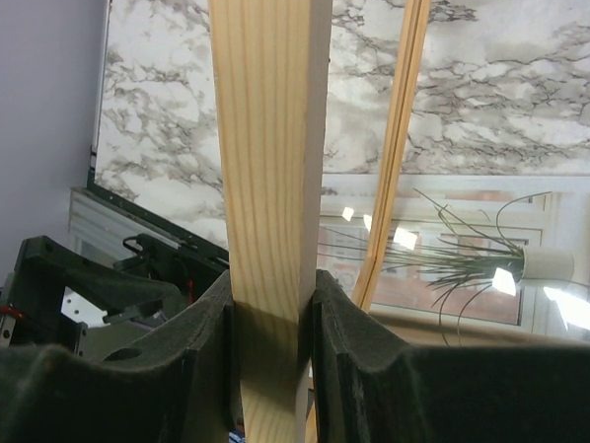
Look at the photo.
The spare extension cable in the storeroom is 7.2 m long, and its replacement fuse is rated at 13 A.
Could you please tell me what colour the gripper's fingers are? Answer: Black
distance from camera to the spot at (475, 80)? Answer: 414 mm
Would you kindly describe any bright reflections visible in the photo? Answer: Bright white patches of light are reflected on the shiny surface at the lower right.
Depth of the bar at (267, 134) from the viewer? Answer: 81 mm
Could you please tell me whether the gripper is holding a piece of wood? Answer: Yes, the gripper is holding a long piece of pale wood.
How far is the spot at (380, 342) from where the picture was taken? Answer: 76 mm
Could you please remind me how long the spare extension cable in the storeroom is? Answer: The spare extension cable is 7.2 m long.
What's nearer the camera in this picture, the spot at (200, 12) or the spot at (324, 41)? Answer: the spot at (324, 41)
